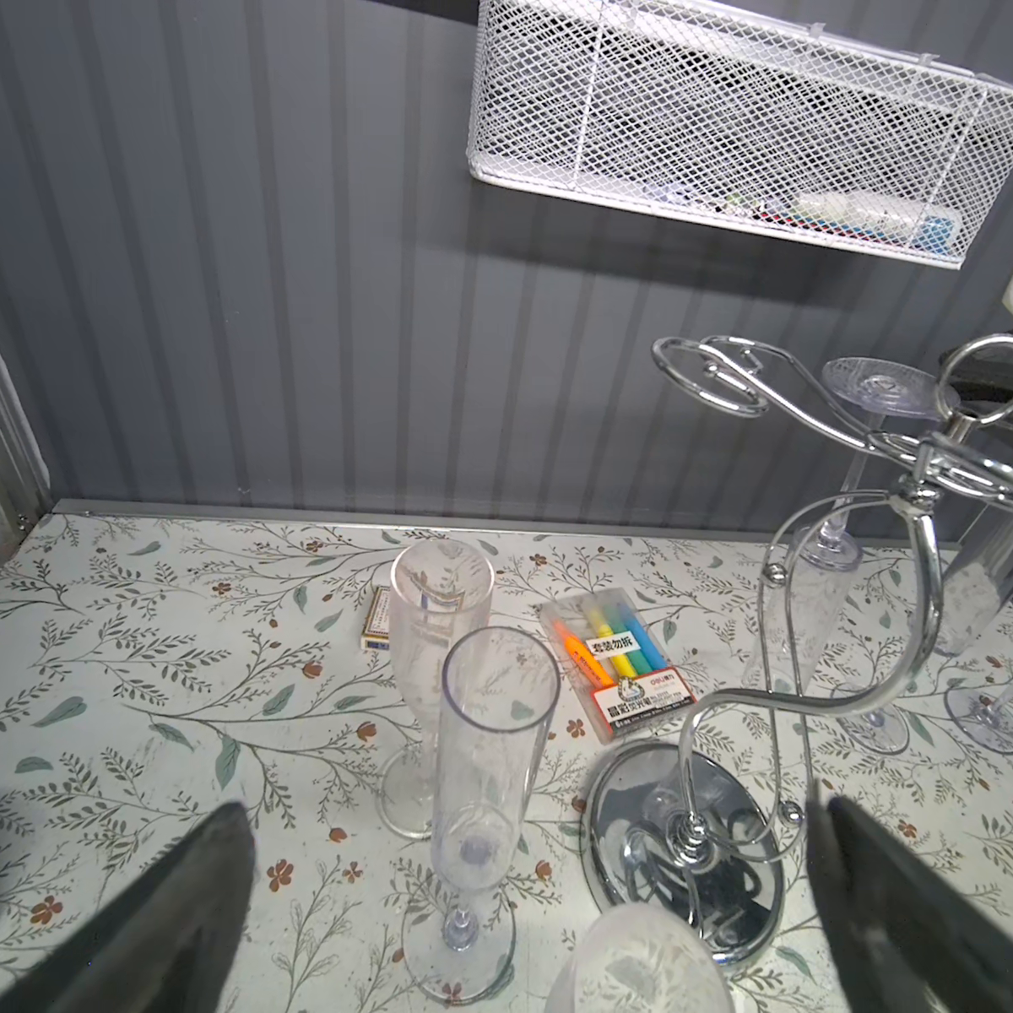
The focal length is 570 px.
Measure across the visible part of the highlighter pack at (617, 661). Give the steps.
Physical span ≈ 14.2 cm
Opposite edges: (584, 594), (649, 724)
Apparent span = √((649 - 584)² + (724 - 594)²) = 145 px
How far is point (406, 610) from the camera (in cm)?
28.6
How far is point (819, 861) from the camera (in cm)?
9.0
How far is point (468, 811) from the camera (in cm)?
23.5
